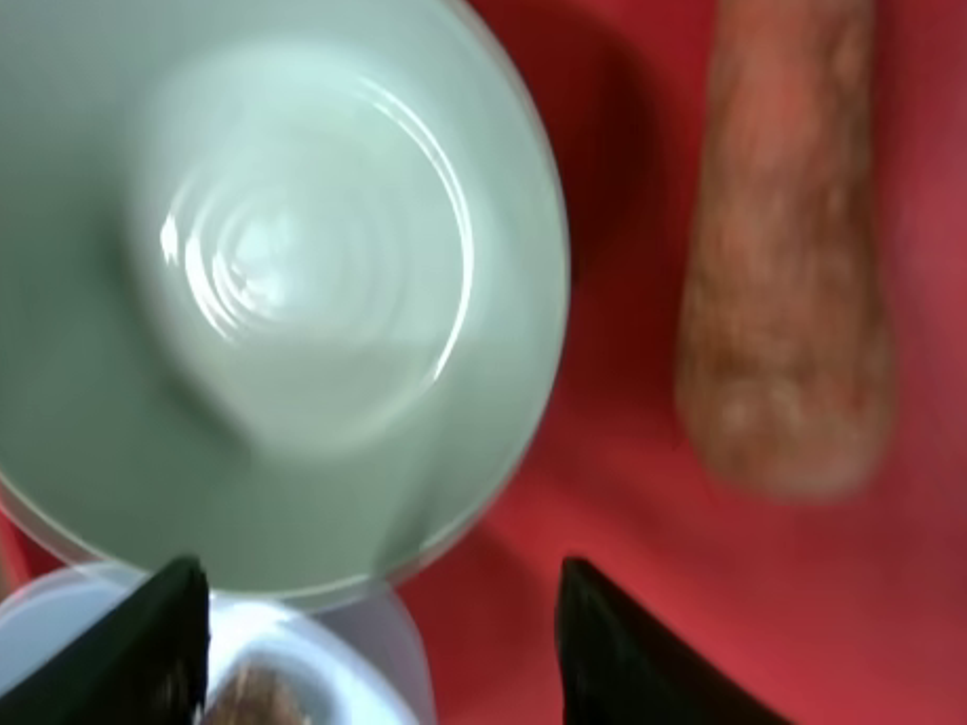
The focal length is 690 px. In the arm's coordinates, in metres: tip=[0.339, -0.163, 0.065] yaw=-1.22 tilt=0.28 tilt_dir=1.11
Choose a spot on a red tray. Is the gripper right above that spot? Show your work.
Red tray: pixel (871, 605)
Spot straight below the gripper: (422, 466)
Offset right in the picture ≈ 0.100 m
Offset up in the picture ≈ -0.039 m
Picture right, in the arm's axes = (cos(yaw), sin(yaw)) = (cos(-1.22), sin(-1.22)) = (0.344, -0.939)
Picture up, in the arm's axes = (-sin(yaw), cos(yaw)) = (0.939, 0.344)
Move = offset right × picture right + offset up × picture up = 0.100 × (0.344, -0.939) + (-0.039) × (0.939, 0.344) = (-0.002, -0.107) m
New position = tip + move = (0.339, -0.163) + (-0.002, -0.107) = (0.337, -0.270) m
Distance to move = √((-0.002)² + (-0.107)²) = 0.107 m
Lined up (within 0.02 m)? 0.107 ≥ 0.02, so no
